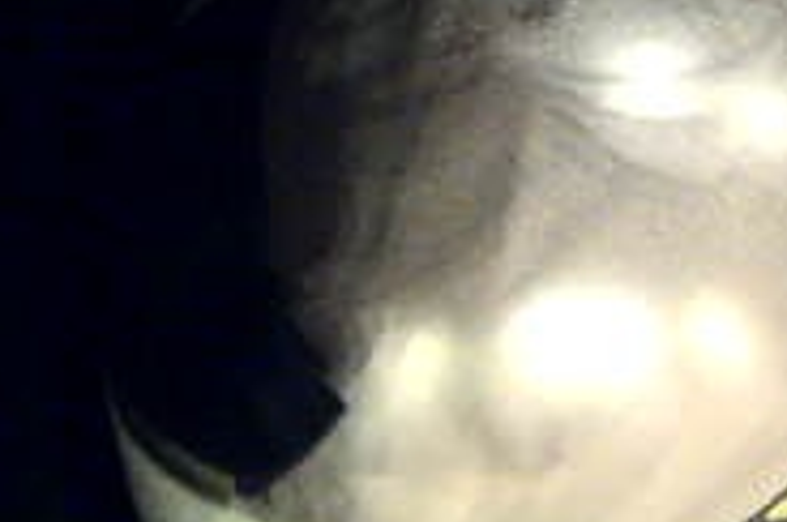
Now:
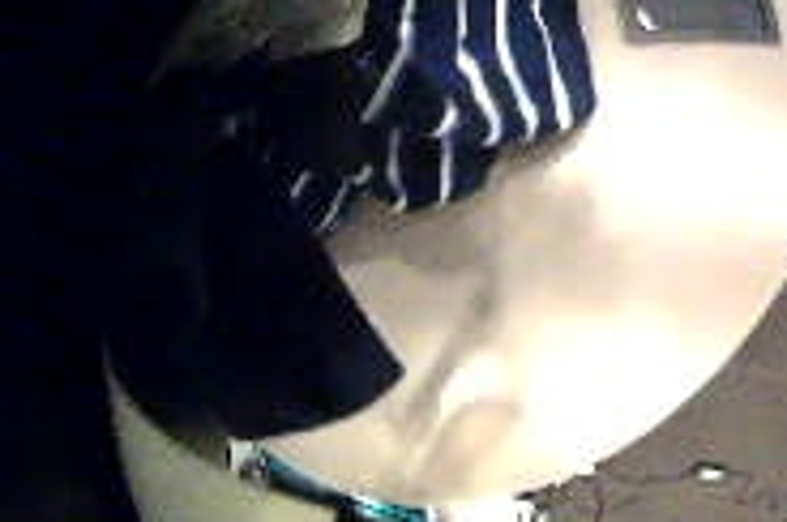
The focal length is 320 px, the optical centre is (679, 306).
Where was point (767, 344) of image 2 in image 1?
hidden
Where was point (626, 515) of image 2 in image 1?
hidden
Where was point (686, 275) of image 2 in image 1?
[722, 448]
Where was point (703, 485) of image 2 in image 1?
hidden
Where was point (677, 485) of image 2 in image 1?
hidden
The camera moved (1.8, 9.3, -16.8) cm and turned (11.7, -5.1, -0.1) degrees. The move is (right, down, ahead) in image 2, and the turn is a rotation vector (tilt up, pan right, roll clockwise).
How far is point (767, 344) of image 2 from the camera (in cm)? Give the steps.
Match in image 1: hidden, so can't triangulate
Estimated depth ≈ 123.7 cm
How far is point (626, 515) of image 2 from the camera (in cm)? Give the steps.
Match in image 1: hidden, so can't triangulate
Estimated depth ≈ 132.2 cm
